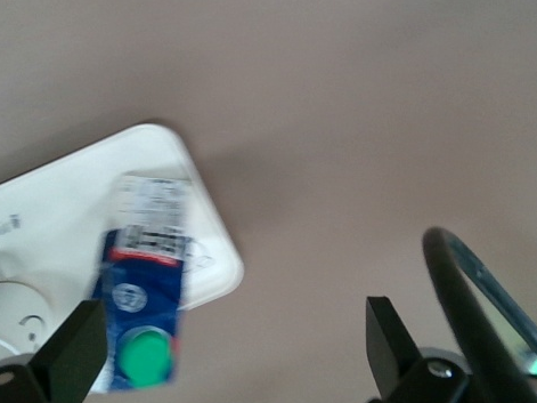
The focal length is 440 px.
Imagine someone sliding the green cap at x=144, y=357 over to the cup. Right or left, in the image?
left

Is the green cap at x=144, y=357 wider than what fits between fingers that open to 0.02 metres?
Yes

